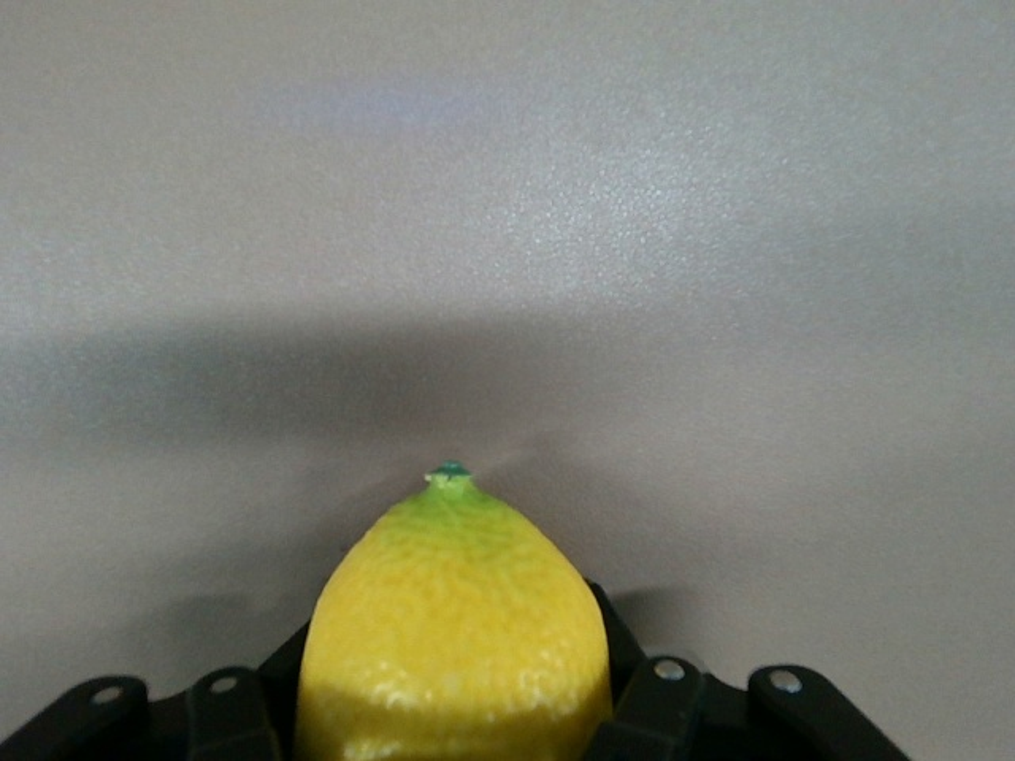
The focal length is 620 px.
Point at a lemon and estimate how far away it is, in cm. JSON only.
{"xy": [455, 638], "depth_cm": 10.0}
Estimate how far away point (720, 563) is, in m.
0.15
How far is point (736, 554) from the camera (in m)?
0.15
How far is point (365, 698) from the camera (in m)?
0.10
